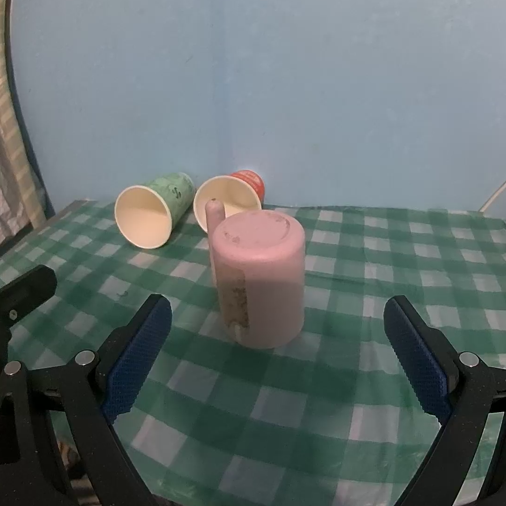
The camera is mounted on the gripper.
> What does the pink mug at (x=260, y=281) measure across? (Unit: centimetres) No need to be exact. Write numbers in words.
Seven centimetres.
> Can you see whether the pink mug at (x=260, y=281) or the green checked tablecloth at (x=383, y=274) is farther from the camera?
The green checked tablecloth.
